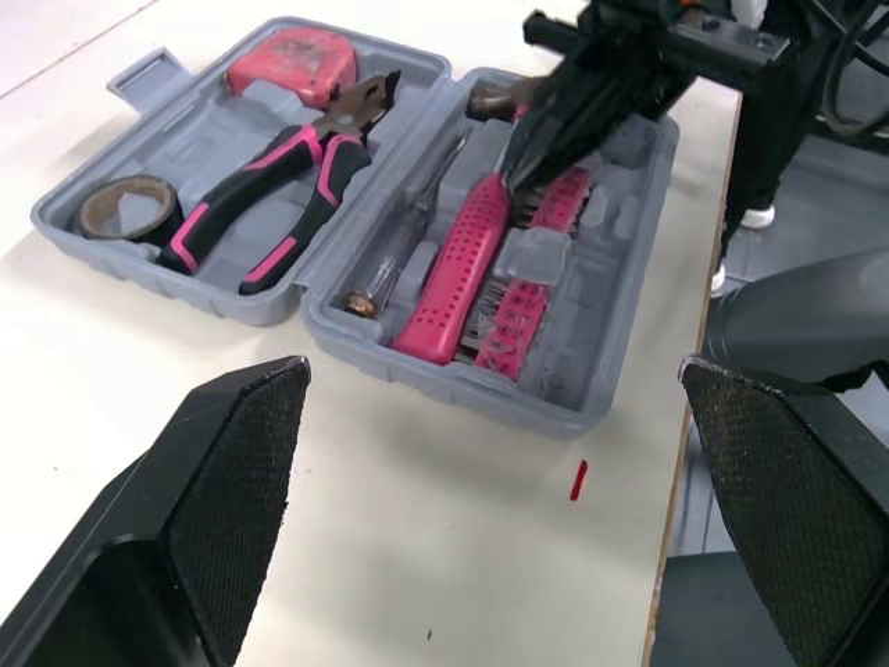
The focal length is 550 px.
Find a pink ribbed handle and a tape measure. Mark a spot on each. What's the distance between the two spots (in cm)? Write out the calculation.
Pink ribbed handle: pixel (452, 271), depth ≈ 22.4 cm
Tape measure: pixel (306, 59), depth ≈ 30.1 cm
Gap in the image plane ≈ 15.1 cm
Depth gap = 30.1 − 22.4 = 7.7 cm
Total distance = √(gap in the image plane² + depth gap²) = √(15.1² + 7.7²) = 16.9 cm
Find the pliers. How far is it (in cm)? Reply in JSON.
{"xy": [328, 173], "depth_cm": 25.2}
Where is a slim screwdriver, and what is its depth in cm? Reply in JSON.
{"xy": [411, 238], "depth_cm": 24.1}
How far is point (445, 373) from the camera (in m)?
0.192
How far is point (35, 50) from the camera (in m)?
0.328
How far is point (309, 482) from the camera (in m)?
0.187
